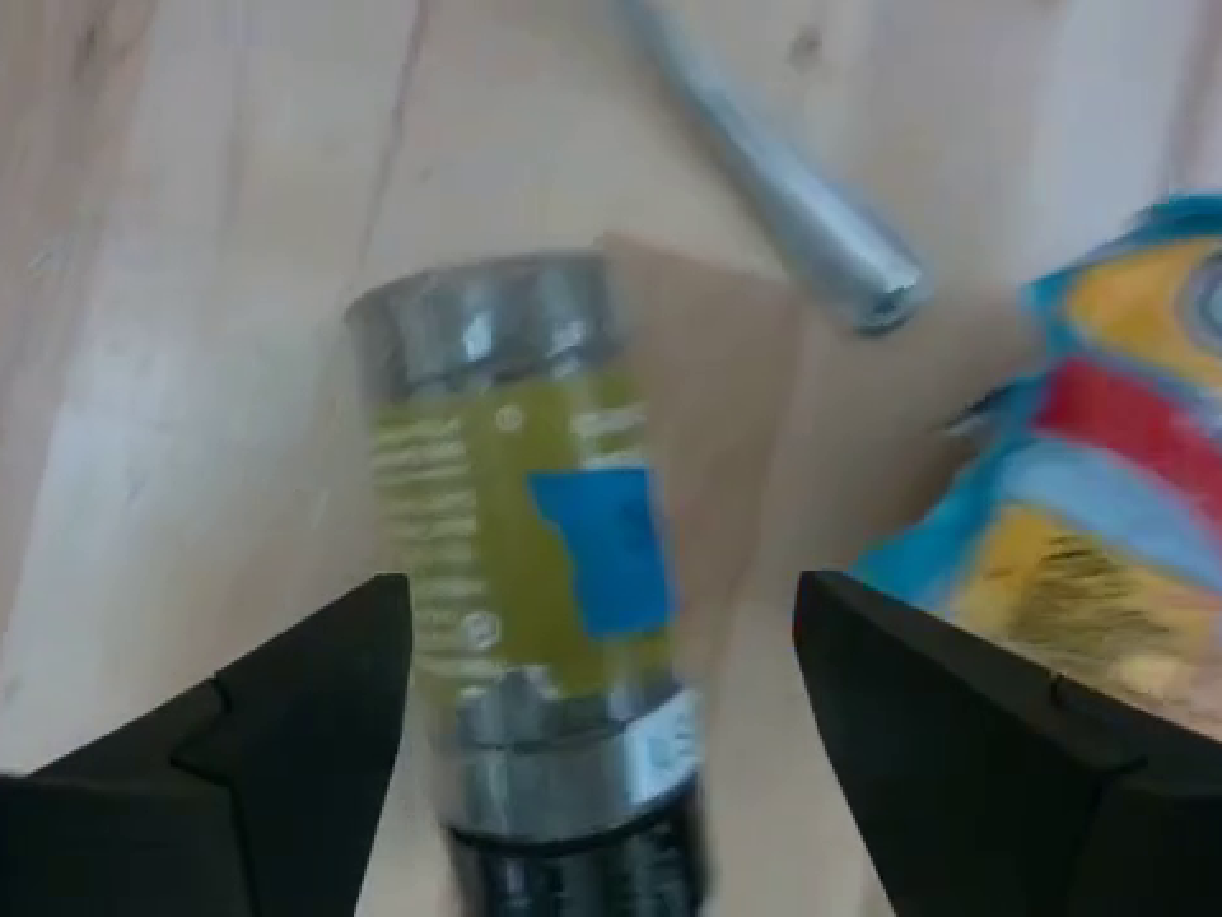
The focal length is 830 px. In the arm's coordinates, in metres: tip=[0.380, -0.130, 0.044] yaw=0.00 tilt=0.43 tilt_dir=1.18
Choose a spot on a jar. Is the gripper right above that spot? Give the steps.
Jar: at (523, 551)
Spot straight below the gripper: (602, 603)
Error right in the image ≈ -0.012 m
Error up in the image ≈ 0.007 m
Image right, in the arm's axes = (cos(yaw), sin(yaw)) = (cos(0.00), sin(0.00)) = (1.000, 0.000)
Image up, in the arm's axes = (-sin(yaw), cos(yaw)) = (0.000, 1.000)
Move = error right · image right + error up · image up = -0.012 · (1.000, 0.000) + 0.007 · (0.000, 1.000) = (-0.012, 0.007) m
Goal = tip + move = (0.380, -0.130) + (-0.012, 0.007) = (0.368, -0.123) m
Distance to move = √((-0.012)² + 0.007²) = 0.014 m
Lined up (within 0.02 m)? 0.014 < 0.02, so yes
